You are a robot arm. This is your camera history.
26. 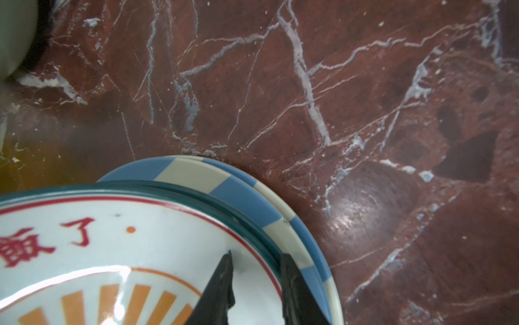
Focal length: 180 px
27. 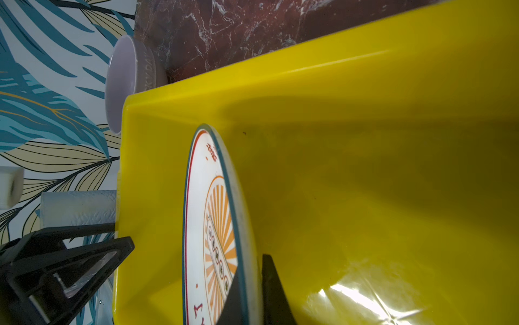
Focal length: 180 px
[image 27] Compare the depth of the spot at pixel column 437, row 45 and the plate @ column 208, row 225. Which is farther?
plate @ column 208, row 225
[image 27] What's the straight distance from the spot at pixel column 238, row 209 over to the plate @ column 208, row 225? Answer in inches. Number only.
4.9
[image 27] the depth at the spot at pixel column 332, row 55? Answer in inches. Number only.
3.1
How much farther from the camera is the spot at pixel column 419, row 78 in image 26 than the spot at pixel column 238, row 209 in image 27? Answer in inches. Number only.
1.2
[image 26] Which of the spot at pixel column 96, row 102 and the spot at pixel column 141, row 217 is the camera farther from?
spot at pixel column 96, row 102
